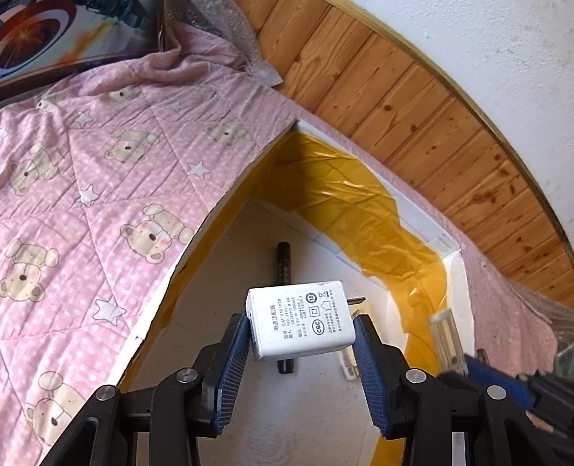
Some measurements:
Q1. If you measured from the camera, would the white charger at x=300, y=320 or the spot at x=441, y=145 be closer? Answer in a sentence.
A1. Weighing the white charger at x=300, y=320 against the spot at x=441, y=145 for camera distance, the nearer is the white charger at x=300, y=320.

Q2. Are the camera and the spot at x=363, y=95 more than 1000 mm apart? Reply YES or NO.
A2. NO

Q3. Find how much deeper the spot at x=399, y=96 is than the spot at x=204, y=342 in this image. No need to be exact. Answer in a sentence.
A3. The distance from the camera to the spot at x=399, y=96 exceeds that to the spot at x=204, y=342 by 245 mm.

Q4. In terms of depth, which comes first from the camera: the spot at x=269, y=401 or the spot at x=459, y=227? Answer in a sentence.
A4. Weighing the spot at x=269, y=401 against the spot at x=459, y=227 for camera distance, the nearer is the spot at x=269, y=401.

Q5. Distance of the spot at x=317, y=77 from the lens? No need to be exact. Answer in a sentence.
A5. The estimated depth of the spot at x=317, y=77 from the camera is 487 mm.

Q6. How far is the spot at x=459, y=227 away from the white charger at x=300, y=320? No need to be exact. Reply in plain English.
A6. Straight-line distance, the spot at x=459, y=227 to the white charger at x=300, y=320: 630 mm.

Q7. Say how far the spot at x=363, y=95 is from the spot at x=441, y=145. No need to be exact. Answer in a sentence.
A7. The real-world distance between the spot at x=363, y=95 and the spot at x=441, y=145 is approximately 183 mm.

